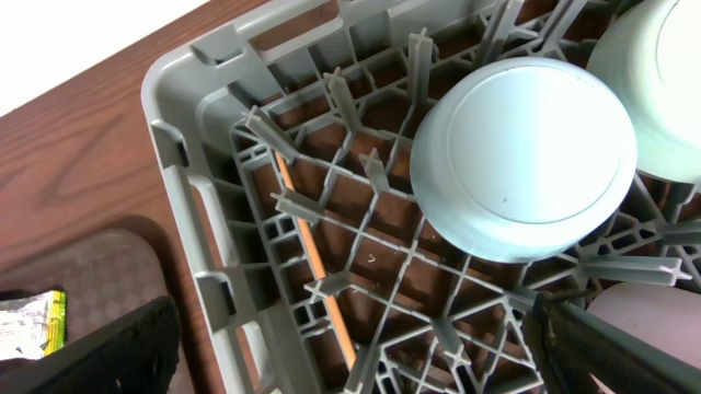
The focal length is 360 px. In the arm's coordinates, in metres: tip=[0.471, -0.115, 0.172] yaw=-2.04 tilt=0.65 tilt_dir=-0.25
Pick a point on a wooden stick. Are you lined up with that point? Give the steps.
Wooden stick: pixel (310, 245)
Spot straight below the gripper: (386, 289)
Gap right in the picture ≈ -0.053 m
Gap up in the picture ≈ 0.031 m
Picture right, in the arm's axes = (cos(yaw), sin(yaw)) = (cos(-2.04), sin(-2.04)) = (-0.452, -0.892)
Picture up, in the arm's axes = (-sin(yaw), cos(yaw)) = (0.892, -0.452)
Move = gap right · picture right + gap up · picture up = -0.053 · (-0.452, -0.892) + 0.031 · (0.892, -0.452) = (0.052, 0.033) m
New position = tip + move = (0.471, -0.115) + (0.052, 0.033) = (0.523, -0.082) m
Length of the move = √(0.052² + 0.033²) = 0.062 m
Lined up (within 0.02 m)? 0.062 ≥ 0.02, so no
